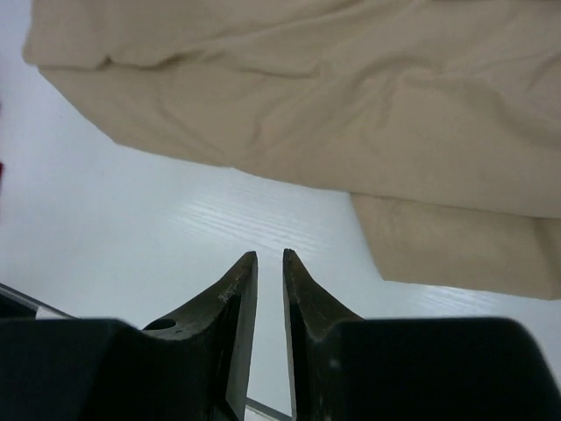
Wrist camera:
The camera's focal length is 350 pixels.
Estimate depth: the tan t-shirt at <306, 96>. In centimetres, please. 30.2
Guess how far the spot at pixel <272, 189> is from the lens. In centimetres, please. 32.5
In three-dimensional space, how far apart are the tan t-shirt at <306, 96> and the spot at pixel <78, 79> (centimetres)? 26.4
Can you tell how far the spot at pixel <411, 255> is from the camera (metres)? 0.293
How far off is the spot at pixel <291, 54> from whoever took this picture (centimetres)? 30.0
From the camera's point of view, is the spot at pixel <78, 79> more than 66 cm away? No
